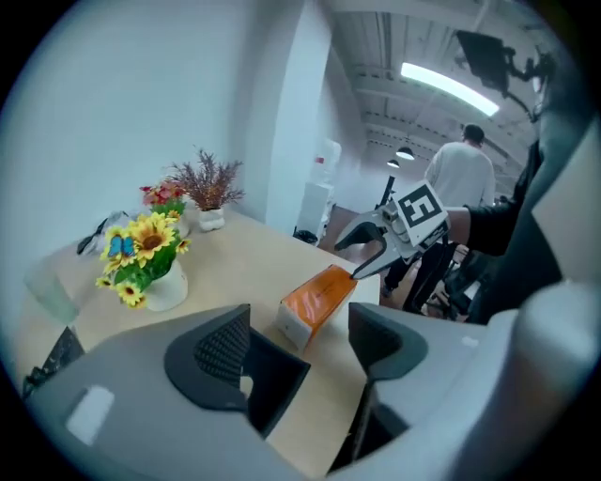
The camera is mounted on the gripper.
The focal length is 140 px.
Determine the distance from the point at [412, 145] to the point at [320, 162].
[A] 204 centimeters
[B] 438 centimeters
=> B
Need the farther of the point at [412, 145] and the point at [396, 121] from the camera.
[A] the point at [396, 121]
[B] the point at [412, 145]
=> B
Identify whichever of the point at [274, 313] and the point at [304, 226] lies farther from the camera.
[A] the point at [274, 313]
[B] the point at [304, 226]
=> B
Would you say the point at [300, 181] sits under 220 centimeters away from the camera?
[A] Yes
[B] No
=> A
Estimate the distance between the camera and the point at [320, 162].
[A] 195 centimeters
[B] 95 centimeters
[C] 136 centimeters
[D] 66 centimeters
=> C
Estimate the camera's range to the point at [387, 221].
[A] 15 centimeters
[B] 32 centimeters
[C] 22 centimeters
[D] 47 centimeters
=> C
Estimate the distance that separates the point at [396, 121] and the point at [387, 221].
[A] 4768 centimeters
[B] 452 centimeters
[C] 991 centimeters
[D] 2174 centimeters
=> B
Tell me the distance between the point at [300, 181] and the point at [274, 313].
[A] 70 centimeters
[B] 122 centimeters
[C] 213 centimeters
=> B
